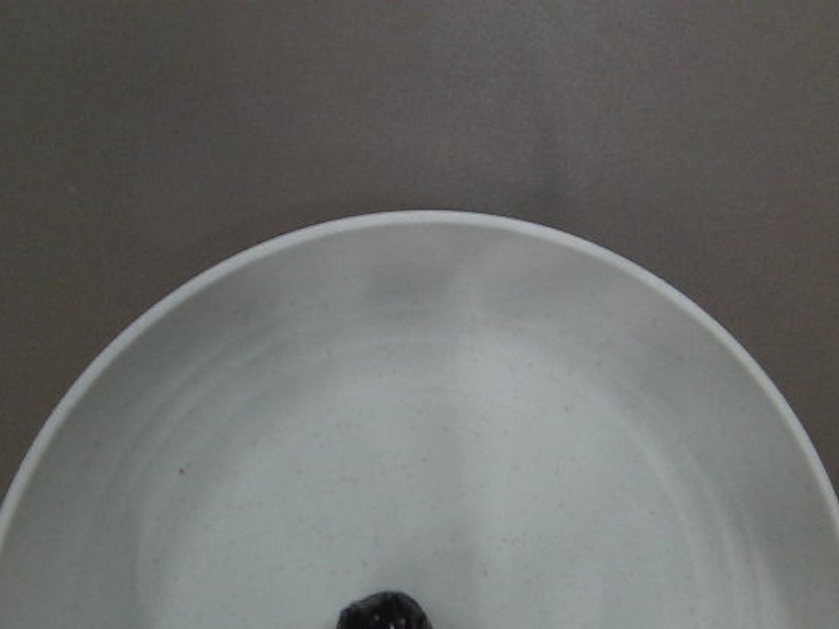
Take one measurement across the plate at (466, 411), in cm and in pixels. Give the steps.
Physical size ~ 17.9 cm
Opposite edges: (19, 471), (823, 471)
Size in the image = 823 - 19 = 804 px
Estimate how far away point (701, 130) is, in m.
0.20
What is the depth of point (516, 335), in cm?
18.2
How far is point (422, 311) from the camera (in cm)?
17.9
